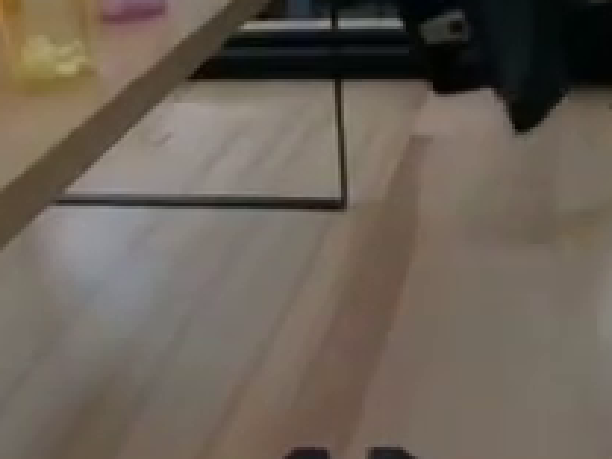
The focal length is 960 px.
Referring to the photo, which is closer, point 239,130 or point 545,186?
point 545,186

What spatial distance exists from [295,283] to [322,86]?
31.1cm

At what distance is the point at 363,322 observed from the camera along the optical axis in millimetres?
423

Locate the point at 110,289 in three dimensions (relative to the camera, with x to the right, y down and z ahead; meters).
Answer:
(-0.097, 0.030, 0.468)

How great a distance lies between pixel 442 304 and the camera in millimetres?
435

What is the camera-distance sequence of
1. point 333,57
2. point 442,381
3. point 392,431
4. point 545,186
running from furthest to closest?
1. point 333,57
2. point 545,186
3. point 442,381
4. point 392,431

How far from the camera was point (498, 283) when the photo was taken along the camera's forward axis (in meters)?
0.449

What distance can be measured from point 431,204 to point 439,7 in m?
0.174

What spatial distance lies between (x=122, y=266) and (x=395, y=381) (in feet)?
0.579

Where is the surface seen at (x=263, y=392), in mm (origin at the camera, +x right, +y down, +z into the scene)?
(-17, 66, 379)

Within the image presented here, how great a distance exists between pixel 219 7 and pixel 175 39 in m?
0.044

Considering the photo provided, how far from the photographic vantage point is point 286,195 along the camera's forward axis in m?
0.556

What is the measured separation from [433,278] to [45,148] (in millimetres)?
272

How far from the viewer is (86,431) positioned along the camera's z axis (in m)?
0.363

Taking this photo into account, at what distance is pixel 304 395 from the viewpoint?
375mm

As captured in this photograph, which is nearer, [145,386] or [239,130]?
[145,386]

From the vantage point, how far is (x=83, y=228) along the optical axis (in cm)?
53.7

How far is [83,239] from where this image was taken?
1.720 ft

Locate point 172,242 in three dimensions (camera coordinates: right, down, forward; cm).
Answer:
(-7.2, 0.8, 51.3)

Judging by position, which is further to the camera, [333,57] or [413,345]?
[333,57]

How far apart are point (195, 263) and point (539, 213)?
184 mm

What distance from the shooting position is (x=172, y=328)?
0.431 m

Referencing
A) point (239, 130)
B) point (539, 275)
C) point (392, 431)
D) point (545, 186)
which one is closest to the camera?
point (392, 431)
